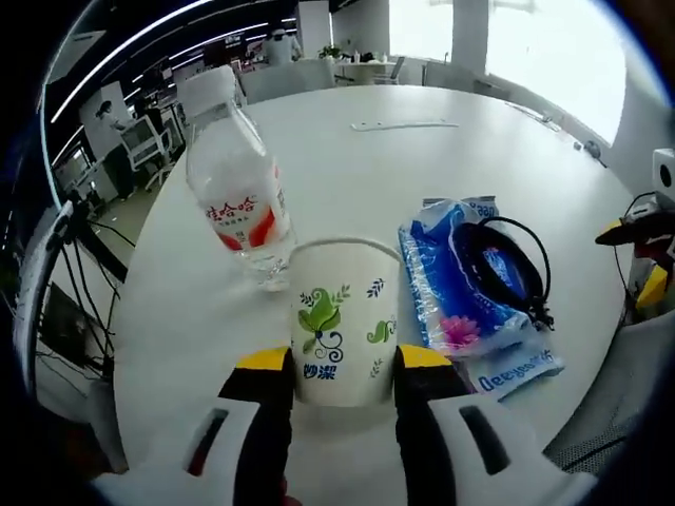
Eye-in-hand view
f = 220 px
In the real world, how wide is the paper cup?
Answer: 5.0 cm
